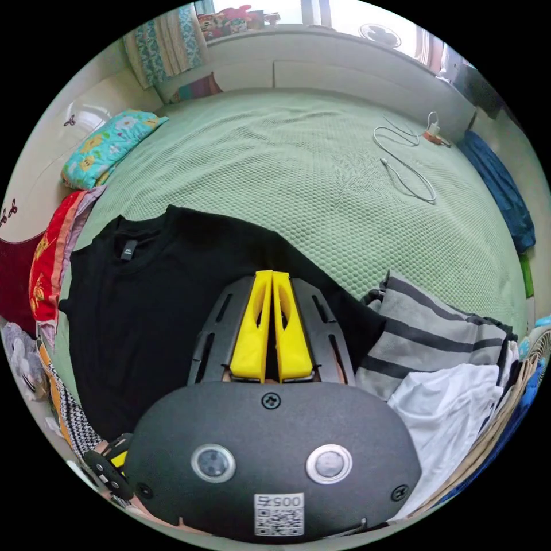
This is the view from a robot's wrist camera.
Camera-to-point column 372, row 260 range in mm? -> about 154mm
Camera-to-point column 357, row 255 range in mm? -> about 157mm
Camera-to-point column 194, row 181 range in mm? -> about 212mm
